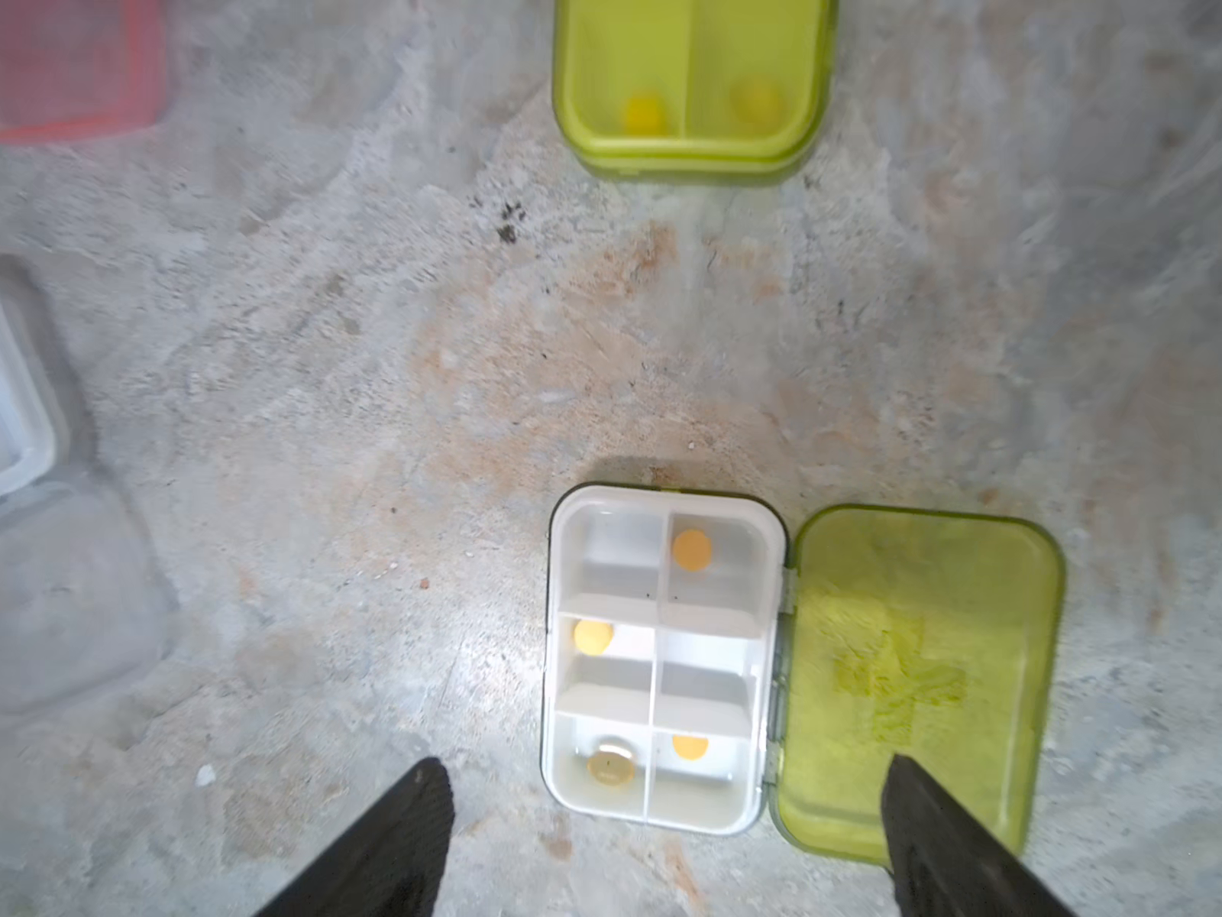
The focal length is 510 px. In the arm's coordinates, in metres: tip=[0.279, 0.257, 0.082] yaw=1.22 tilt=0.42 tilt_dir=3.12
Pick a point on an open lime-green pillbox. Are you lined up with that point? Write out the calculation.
Open lime-green pillbox: pixel (663, 659)
Spot straight below the gripper: (693, 641)
Error right in the image ≈ -0.009 m
Error up in the image ≈ -0.007 m
Image right, in the arm's axes = (cos(yaw), sin(yaw)) = (cos(1.22), sin(1.22)) = (0.344, 0.939)
Image up, in the arm's axes = (-sin(yaw), cos(yaw)) = (-0.939, 0.344)
Move = error right × image right + error up × image up = -0.009 × (0.344, 0.939) + (-0.007) × (-0.939, 0.344) = (0.003, -0.011) m
New position = tip + move = (0.279, 0.257) + (0.003, -0.011) = (0.282, 0.246) m
Length of the move = √(0.003² + (-0.011)²) = 0.011 m
Lined up (within 0.02 m)? 0.011 < 0.02, so yes
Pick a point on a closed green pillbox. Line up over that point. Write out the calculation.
Closed green pillbox: pixel (693, 85)
Spot straight below the gripper: (693, 641)
Error right in the image ≈ 0.001 m
Error up in the image ≈ 0.142 m
Image right, in the arm's axes = (cos(yaw), sin(yaw)) = (cos(1.22), sin(1.22)) = (0.344, 0.939)
Image up, in the arm's axes = (-sin(yaw), cos(yaw)) = (-0.939, 0.344)
Move = error right × image right + error up × image up = 0.001 × (0.344, 0.939) + 0.142 × (-0.939, 0.344) = (-0.133, 0.050) m
New position = tip + move = (0.279, 0.257) + (-0.133, 0.050) = (0.146, 0.307) m
Length of the move = √((-0.133)² + 0.050²) = 0.142 m
Lined up before moving (within 0.02 m)? 0.142 ≥ 0.02, so no
